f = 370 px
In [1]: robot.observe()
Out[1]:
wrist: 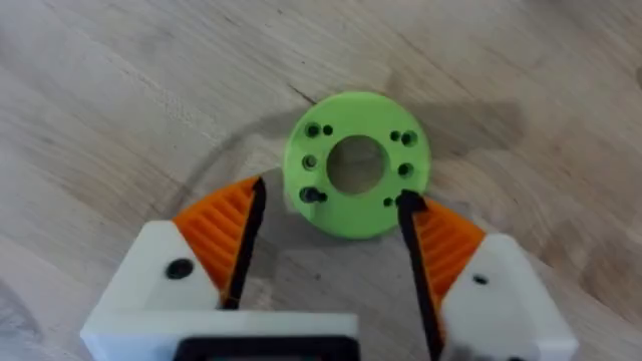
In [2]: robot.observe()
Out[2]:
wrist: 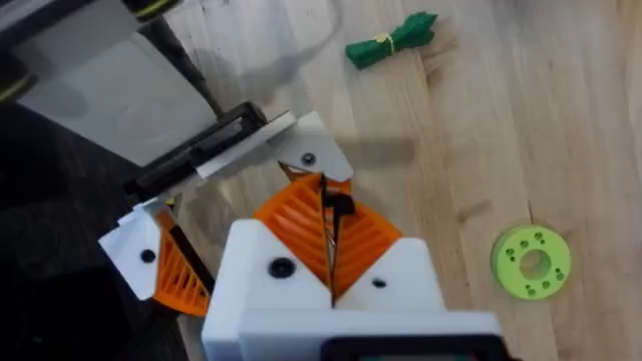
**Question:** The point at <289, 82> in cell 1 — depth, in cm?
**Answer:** 23.0 centimeters.

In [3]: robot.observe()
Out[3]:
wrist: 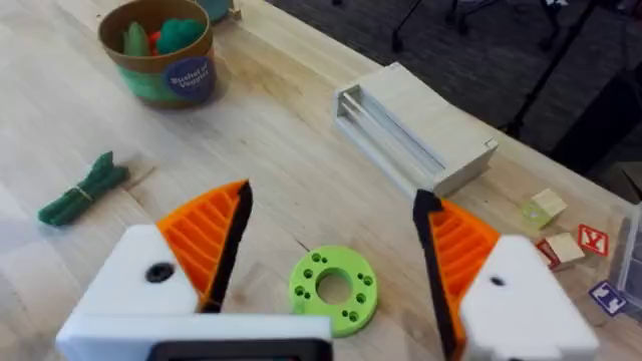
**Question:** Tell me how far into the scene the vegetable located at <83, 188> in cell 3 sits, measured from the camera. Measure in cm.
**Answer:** 41.4 centimeters.

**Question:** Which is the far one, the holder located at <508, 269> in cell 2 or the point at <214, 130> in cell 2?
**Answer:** The holder located at <508, 269> in cell 2.

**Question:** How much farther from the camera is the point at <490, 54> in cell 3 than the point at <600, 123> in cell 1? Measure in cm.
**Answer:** 180.8 centimeters.

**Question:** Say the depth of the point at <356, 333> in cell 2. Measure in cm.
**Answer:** 10.6 centimeters.

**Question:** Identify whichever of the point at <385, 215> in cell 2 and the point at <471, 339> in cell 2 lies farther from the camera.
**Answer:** The point at <385, 215> in cell 2.

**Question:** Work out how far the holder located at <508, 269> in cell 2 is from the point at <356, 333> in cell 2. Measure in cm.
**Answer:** 38.6 centimeters.

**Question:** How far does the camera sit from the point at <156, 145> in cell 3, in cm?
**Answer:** 48.1 centimeters.

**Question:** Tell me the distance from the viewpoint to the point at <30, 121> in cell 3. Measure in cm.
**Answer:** 49.6 centimeters.

